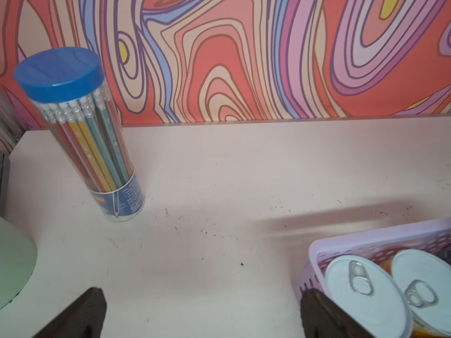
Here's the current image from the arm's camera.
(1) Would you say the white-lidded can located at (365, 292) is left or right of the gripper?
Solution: Right, as far as I can tell.
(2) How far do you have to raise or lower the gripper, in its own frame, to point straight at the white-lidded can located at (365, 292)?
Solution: Move 9.6 centimetres down.
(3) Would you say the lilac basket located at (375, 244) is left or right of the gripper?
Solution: Right, as far as I can tell.
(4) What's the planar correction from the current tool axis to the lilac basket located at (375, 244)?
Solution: Move 18.5 centimetres right and 6.7 centimetres down.
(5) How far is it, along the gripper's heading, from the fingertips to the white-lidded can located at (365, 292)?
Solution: 7.6 centimetres forward.
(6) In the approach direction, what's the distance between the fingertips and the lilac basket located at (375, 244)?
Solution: Roughly 10.7 centimetres ahead of the tips.
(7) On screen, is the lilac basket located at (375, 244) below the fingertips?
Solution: No.
